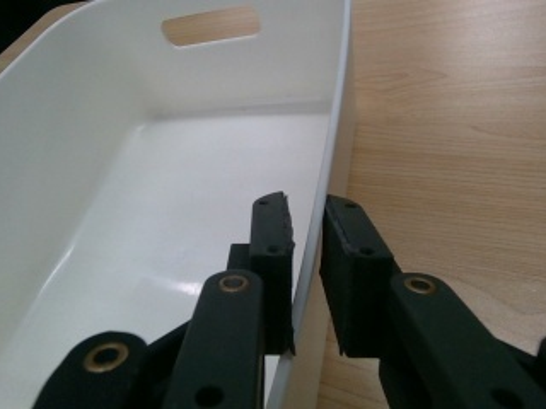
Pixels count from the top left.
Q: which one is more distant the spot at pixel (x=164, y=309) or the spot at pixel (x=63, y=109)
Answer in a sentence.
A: Depth comparison of the spot at pixel (x=164, y=309) and the spot at pixel (x=63, y=109): the farther is the spot at pixel (x=63, y=109).
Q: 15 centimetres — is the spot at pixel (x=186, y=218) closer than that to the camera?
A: no
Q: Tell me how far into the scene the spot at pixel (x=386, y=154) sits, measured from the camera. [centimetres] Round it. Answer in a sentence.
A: The camera sees the spot at pixel (x=386, y=154) at a depth of 22 centimetres.
